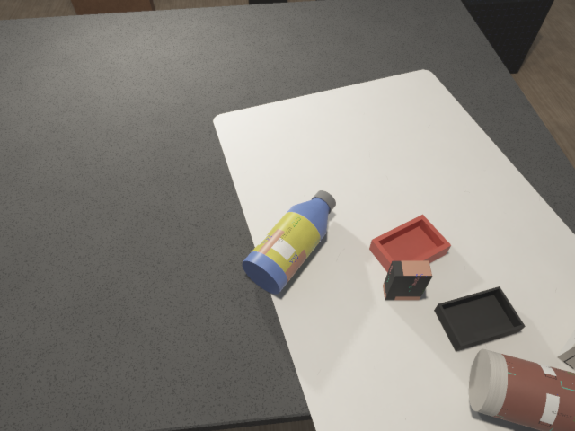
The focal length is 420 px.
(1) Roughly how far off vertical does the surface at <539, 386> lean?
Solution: 86 deg
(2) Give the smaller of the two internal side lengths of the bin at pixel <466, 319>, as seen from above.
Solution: 0.044 m
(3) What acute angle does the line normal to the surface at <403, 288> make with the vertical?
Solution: 90 deg
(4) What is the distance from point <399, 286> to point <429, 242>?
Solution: 0.098 m
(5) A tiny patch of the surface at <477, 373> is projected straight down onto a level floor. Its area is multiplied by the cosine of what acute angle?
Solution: 90 deg
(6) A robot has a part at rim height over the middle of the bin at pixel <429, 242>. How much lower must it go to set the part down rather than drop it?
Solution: 0.016 m
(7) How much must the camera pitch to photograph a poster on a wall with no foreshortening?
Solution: 54 deg
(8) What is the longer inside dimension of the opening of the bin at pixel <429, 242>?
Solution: 0.068 m
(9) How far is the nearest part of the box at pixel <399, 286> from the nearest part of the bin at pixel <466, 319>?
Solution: 0.019 m
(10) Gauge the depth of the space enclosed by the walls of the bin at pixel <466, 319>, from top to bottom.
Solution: 0.015 m
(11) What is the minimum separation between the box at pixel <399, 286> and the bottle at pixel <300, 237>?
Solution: 0.088 m
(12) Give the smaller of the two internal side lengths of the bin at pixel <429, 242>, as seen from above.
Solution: 0.042 m
